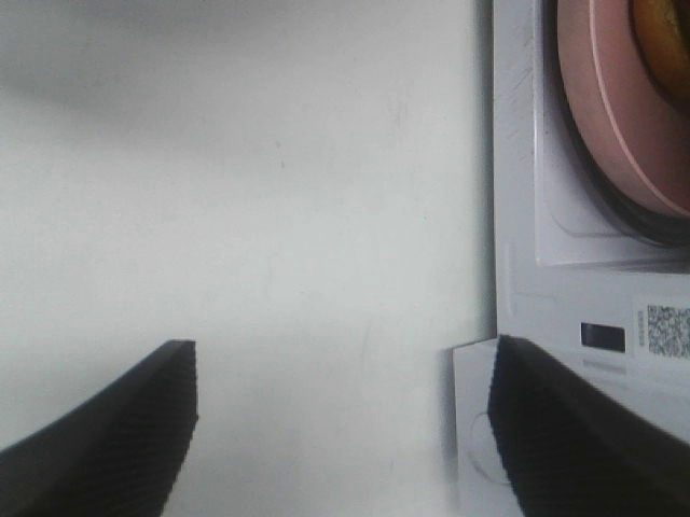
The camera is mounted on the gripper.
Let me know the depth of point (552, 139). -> Around 0.290 metres.
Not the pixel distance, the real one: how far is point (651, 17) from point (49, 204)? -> Looks like 0.336 metres.
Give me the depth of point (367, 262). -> Point (367, 262) sits about 0.286 metres away.
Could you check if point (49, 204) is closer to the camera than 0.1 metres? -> no
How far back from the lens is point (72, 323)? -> Roughly 0.212 metres from the viewpoint.
